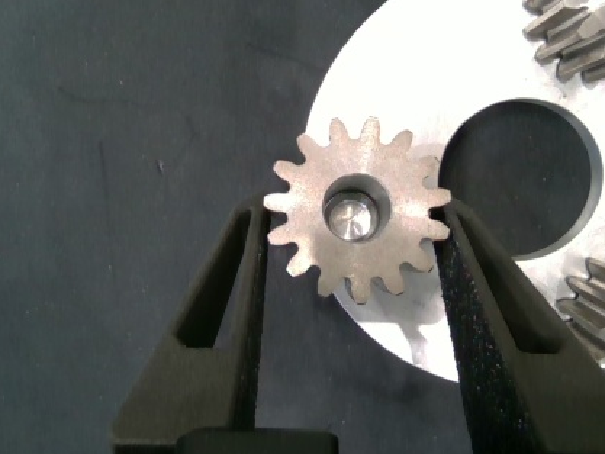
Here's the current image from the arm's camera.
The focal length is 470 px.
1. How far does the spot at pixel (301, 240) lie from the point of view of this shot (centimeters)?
10.4 cm.
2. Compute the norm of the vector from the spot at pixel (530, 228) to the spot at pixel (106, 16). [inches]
6.3 in.
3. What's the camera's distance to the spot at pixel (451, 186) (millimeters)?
157 mm.
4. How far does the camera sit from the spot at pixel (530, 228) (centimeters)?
15.8 cm.
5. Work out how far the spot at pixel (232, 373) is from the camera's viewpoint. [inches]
2.9 in.
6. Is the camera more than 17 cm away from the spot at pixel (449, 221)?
No.
